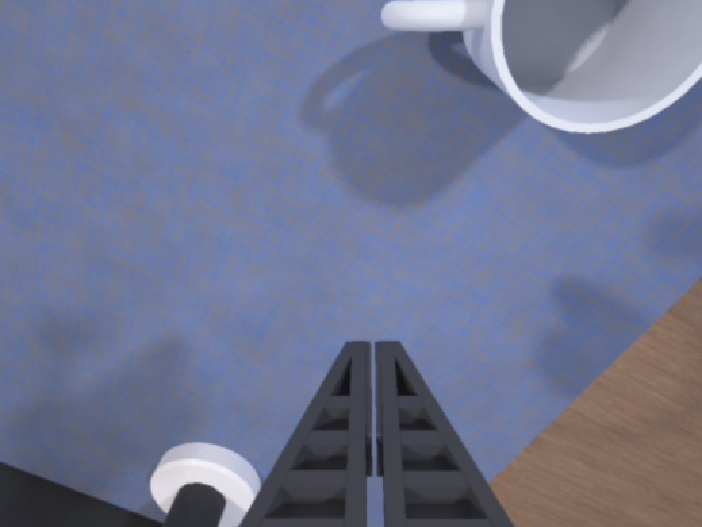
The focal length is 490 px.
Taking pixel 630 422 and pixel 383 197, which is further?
pixel 630 422

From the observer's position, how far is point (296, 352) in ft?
1.15

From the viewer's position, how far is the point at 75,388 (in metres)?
0.39

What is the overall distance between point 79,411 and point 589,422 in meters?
1.50

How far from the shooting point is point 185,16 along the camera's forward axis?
10.03 inches

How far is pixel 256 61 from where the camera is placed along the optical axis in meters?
0.26

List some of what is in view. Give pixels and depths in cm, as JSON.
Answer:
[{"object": "mug", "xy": [590, 27], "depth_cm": 23.7}]

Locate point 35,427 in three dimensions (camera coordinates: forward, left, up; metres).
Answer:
(0.415, 0.267, -0.140)

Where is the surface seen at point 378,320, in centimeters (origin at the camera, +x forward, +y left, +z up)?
(33.1, -1.8, -3.9)

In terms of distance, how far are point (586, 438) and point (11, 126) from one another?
65.83 inches

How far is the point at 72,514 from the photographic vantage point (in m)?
0.44

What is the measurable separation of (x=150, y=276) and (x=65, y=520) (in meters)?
0.28

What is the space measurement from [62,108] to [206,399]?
0.22 m

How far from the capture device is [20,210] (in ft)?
1.04

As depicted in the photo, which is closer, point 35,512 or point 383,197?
point 383,197

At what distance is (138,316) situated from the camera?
1.144ft

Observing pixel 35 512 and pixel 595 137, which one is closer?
pixel 595 137

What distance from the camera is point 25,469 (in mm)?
443
